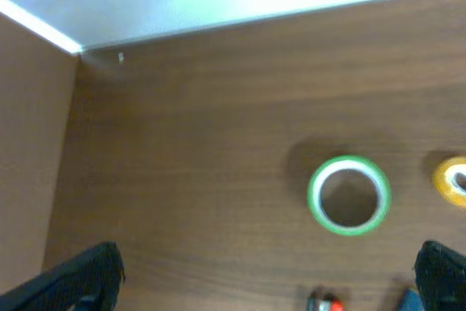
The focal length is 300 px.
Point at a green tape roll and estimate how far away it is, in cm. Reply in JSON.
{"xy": [350, 162], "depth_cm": 35.5}
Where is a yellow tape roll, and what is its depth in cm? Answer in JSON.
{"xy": [465, 183], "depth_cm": 35.6}
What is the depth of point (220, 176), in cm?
44.7
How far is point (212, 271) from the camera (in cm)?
41.7
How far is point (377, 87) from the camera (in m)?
0.414
